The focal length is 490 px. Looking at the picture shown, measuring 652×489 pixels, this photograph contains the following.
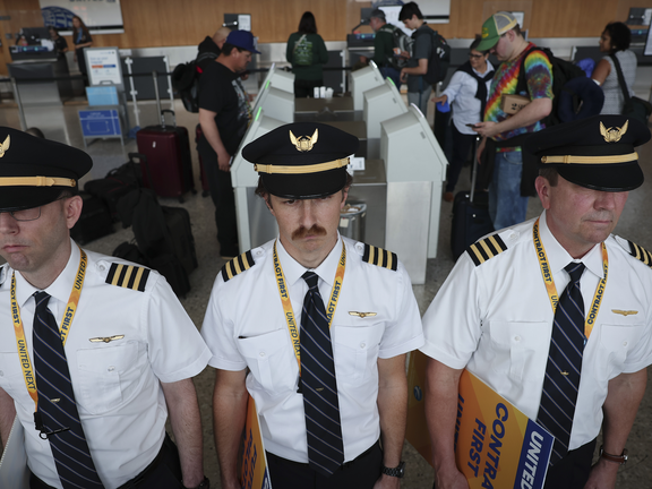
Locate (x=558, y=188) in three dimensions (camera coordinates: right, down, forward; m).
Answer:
(0.62, -0.15, 1.32)

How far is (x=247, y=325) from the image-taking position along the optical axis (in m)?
1.28

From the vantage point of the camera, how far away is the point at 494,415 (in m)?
1.30

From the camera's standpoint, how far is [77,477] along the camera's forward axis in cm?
124

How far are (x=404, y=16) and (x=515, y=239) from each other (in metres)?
5.38

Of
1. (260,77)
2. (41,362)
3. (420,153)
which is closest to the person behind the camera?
(41,362)

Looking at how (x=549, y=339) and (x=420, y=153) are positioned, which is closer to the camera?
(x=549, y=339)

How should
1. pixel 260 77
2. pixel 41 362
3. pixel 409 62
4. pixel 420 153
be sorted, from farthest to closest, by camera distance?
pixel 260 77 → pixel 409 62 → pixel 420 153 → pixel 41 362

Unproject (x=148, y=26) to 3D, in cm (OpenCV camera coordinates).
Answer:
(-492, -604, 1332)

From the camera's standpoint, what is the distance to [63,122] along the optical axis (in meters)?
8.95

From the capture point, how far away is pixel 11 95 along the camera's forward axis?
11.9 m

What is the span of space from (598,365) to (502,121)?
2.16 m

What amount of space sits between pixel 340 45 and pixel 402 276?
1310cm

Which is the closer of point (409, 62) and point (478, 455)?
point (478, 455)

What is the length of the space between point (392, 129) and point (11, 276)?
2.49 m

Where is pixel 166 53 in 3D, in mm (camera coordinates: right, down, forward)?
(-4366, -5230, 13180)

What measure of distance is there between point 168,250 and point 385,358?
245cm

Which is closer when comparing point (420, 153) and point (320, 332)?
point (320, 332)

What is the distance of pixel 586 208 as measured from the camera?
1262 mm

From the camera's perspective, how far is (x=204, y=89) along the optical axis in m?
3.56

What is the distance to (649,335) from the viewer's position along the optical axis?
1.42m

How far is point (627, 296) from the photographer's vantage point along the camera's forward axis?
138 cm

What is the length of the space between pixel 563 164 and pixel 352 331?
70 centimetres
